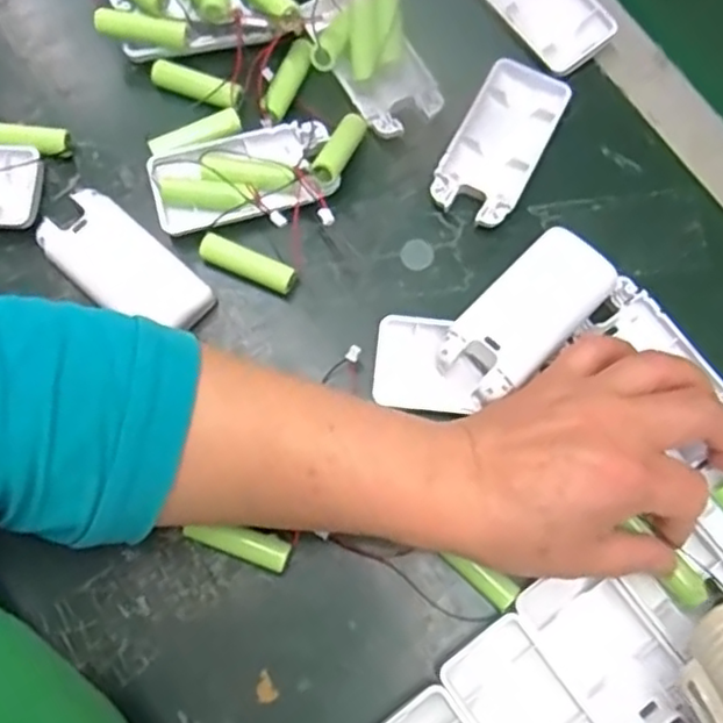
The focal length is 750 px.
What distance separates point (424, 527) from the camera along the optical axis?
29.8 centimetres

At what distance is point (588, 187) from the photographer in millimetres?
399

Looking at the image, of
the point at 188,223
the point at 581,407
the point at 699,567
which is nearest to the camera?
the point at 581,407

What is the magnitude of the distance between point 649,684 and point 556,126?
0.911 ft

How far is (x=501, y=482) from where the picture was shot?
29.7cm

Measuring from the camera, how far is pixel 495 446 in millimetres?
307

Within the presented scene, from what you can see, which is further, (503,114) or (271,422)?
(503,114)

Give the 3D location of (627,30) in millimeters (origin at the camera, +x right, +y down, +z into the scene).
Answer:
(151, -188, 422)

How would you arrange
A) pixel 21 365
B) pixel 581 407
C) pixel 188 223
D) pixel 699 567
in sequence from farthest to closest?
pixel 188 223 → pixel 699 567 → pixel 581 407 → pixel 21 365

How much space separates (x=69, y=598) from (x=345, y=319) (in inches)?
7.29

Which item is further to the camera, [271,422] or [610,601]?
[610,601]

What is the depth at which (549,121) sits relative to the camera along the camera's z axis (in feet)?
1.303

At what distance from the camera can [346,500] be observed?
29.7cm

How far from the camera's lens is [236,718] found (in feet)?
1.107

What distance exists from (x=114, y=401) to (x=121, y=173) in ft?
0.569

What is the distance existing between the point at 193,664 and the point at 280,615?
0.144 feet

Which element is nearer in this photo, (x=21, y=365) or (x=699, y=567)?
(x=21, y=365)

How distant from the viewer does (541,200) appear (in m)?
0.395

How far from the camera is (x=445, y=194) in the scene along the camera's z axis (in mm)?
386

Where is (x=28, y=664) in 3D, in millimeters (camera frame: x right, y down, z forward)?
(-111, 101, 253)

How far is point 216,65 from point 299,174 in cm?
9.8

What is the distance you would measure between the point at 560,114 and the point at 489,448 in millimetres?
197

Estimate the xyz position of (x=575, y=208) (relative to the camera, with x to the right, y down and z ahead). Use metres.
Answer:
(0.114, -0.081, 0.395)
